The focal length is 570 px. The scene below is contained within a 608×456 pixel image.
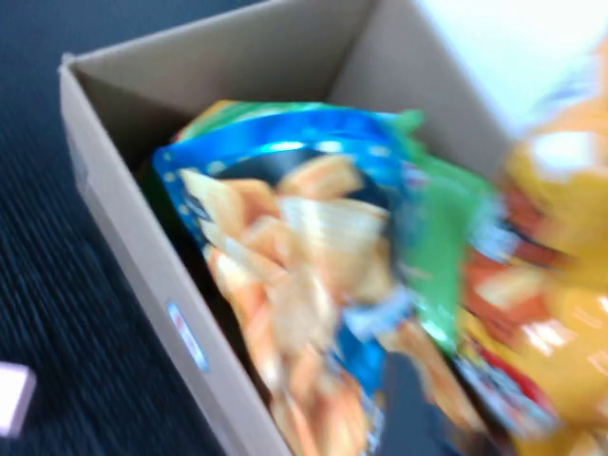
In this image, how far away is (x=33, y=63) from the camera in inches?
16.20

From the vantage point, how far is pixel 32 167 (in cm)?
38.3

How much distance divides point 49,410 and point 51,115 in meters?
0.198

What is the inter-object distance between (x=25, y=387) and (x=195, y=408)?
99mm

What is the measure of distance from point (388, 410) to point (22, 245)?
33.2cm

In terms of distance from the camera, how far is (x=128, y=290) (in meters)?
0.372

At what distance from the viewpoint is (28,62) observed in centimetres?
41.1

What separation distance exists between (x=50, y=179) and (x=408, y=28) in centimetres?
26.0

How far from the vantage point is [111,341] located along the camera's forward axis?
1.191 ft

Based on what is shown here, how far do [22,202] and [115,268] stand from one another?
73 millimetres

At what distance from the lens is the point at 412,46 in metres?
0.394

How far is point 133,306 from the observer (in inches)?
14.56

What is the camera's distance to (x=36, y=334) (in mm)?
351

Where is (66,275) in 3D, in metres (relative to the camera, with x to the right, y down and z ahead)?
(-0.149, 0.022, 0.367)

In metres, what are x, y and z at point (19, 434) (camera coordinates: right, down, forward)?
(-0.162, 0.112, 0.334)

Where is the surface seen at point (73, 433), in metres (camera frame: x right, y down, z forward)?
(-0.136, 0.115, 0.345)

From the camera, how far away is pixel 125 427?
350mm
